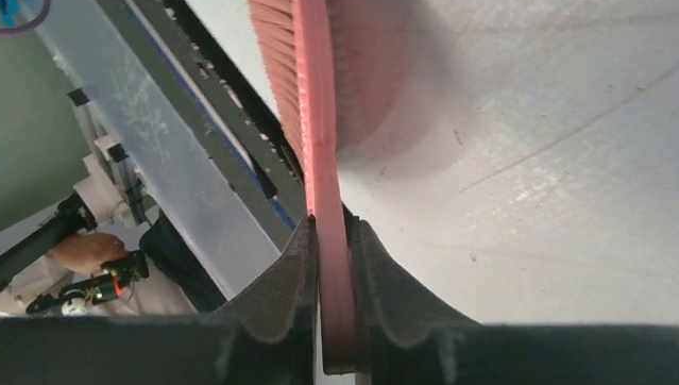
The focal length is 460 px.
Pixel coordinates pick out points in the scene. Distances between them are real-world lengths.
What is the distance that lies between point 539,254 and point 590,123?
64 mm

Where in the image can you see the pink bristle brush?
(299, 78)

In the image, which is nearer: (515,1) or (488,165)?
(515,1)

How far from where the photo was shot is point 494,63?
144mm

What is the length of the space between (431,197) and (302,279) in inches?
4.83

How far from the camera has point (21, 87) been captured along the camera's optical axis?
4.489 ft

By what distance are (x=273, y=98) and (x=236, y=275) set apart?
0.394 m

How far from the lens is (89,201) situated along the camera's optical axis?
982 mm

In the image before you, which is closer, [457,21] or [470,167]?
[457,21]

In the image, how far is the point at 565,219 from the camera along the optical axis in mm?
157

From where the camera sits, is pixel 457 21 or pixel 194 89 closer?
pixel 457 21

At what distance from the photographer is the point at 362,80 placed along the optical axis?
0.653ft

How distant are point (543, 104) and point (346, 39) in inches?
3.48

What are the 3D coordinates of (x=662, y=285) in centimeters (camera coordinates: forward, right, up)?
(14.3, 10.1, -2.9)

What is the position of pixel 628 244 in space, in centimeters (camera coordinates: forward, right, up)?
(14.3, 9.1, -1.6)

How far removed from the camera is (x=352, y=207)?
10.71 inches

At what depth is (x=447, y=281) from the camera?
0.237 m

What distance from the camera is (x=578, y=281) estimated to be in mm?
168
